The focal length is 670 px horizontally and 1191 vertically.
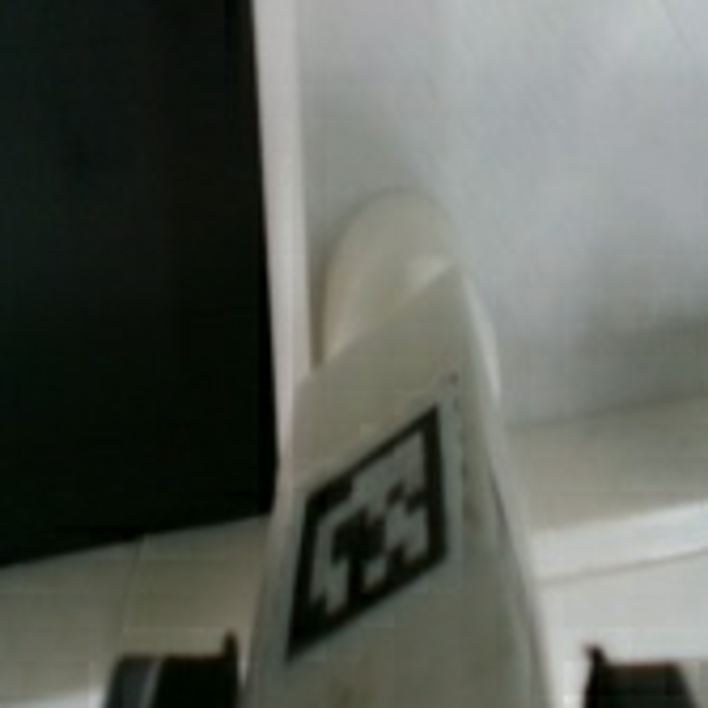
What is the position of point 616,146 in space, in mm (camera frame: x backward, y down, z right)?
(-148, -26, 58)

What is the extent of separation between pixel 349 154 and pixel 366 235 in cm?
1.0

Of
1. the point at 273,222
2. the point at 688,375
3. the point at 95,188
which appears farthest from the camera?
the point at 688,375

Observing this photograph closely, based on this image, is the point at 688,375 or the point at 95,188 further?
the point at 688,375

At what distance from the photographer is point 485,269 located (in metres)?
0.151

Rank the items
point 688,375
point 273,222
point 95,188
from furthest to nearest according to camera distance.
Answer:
point 688,375 > point 95,188 > point 273,222

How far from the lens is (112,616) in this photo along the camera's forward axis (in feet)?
0.461

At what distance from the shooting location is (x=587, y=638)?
0.468 feet

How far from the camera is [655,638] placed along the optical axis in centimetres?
14.4

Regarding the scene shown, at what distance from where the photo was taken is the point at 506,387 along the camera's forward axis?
0.521ft

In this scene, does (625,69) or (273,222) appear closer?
(273,222)

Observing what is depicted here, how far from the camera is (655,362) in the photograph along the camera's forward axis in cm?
16.1

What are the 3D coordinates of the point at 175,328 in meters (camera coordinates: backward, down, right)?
(-0.147, -0.003, -0.039)

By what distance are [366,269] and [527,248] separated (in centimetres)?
3.8

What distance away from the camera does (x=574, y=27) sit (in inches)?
5.55

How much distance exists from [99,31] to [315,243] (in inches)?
1.92

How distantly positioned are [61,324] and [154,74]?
37 millimetres

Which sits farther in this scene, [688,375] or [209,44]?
[688,375]

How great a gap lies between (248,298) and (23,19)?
0.172ft

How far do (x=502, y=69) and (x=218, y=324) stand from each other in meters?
0.069

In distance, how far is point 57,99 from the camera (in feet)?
0.440

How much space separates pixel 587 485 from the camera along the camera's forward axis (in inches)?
5.72

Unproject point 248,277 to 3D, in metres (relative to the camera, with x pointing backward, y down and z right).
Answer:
(-0.146, -0.009, -0.023)
